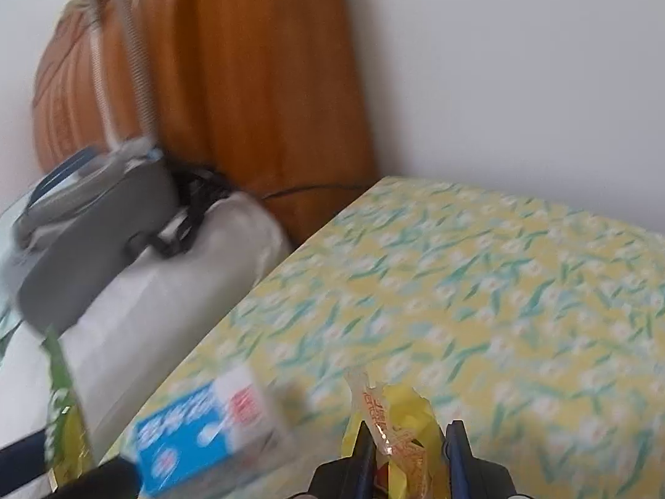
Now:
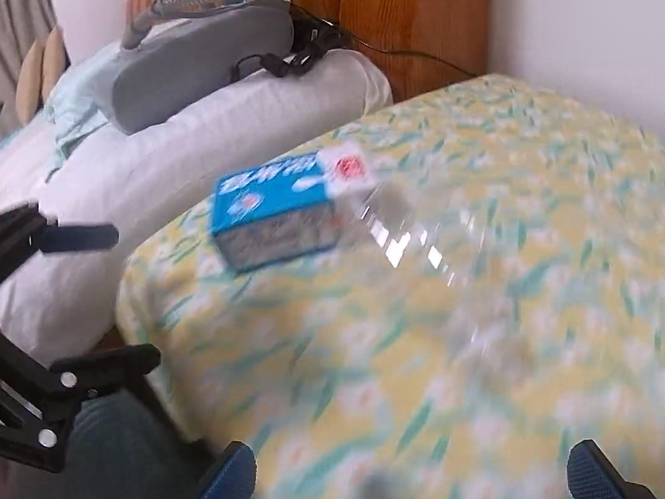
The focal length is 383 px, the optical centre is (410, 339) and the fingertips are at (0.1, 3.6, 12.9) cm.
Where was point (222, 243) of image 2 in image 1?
out of view
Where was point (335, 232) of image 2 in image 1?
[251, 469]
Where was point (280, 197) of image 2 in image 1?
[191, 455]
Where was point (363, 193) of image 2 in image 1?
[261, 439]
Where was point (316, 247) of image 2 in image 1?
[240, 482]
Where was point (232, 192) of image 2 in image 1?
[150, 447]
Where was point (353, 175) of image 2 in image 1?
[248, 417]
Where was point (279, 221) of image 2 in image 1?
[199, 478]
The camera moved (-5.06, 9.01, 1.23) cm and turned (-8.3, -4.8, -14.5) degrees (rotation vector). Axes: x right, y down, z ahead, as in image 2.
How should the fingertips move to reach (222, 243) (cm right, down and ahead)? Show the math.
In image 1: out of view, so can't triangulate
Depth ≈ 19.9 cm
Right of the camera ≈ -11.0 cm
Down from the camera ≈ -5.6 cm
Offset = (right, down, depth) − fingertips = (-11.0, -5.6, 19.9) − (0.1, 3.6, 12.9) = (-11.1, -9.2, 7.0) cm
Between the fingers? no
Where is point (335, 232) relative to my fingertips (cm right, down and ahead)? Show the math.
In image 1: (251, 469)
Lens distortion: too large to triangulate
Depth ≈ 22.2 cm
Right of the camera ≈ -4.6 cm
Down from the camera ≈ -6.5 cm
Offset = (right, down, depth) − fingertips = (-4.6, -6.5, 22.2) − (0.1, 3.6, 12.9) = (-4.7, -10.1, 9.3) cm
Between the fingers? no
